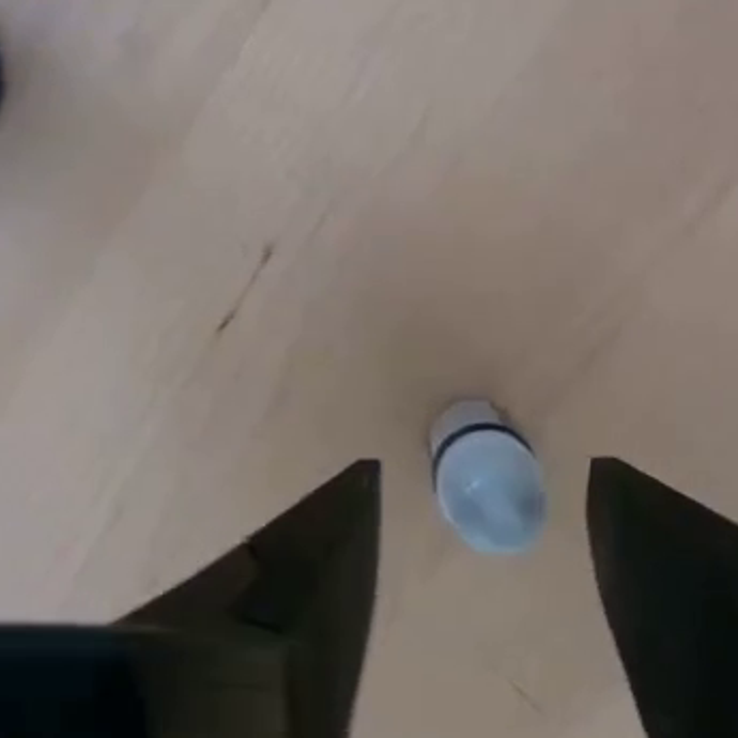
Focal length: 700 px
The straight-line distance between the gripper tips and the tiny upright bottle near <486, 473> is 5 mm.
